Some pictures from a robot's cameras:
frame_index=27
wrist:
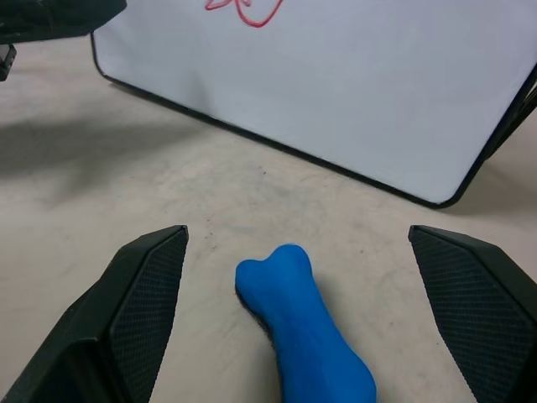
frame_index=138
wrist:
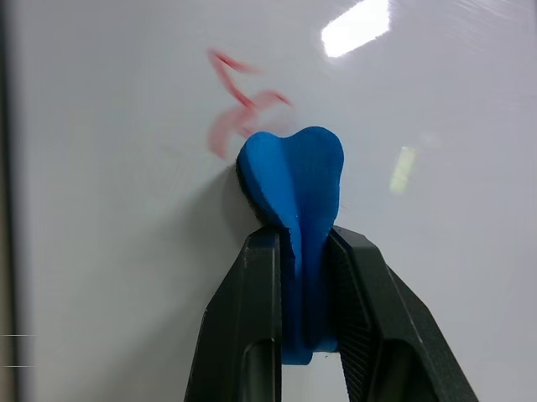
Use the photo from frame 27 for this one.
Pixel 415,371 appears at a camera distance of 13.8 cm.
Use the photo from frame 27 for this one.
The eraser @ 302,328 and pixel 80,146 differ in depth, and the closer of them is the eraser @ 302,328.
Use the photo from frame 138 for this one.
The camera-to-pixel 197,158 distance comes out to 10.8 cm.
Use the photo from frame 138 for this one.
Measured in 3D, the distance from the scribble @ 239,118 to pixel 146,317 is 7.1 cm.
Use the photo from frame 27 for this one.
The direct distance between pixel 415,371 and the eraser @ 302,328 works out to 5.5 cm.
